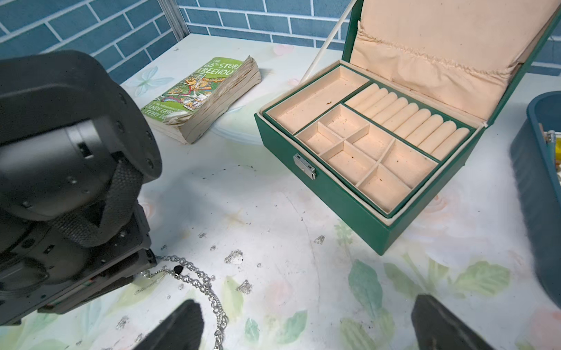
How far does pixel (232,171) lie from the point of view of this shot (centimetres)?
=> I'd say 36.5 centimetres.
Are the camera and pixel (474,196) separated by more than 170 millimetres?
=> Yep
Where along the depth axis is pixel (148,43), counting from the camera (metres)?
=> Roughly 0.679 metres from the viewpoint.
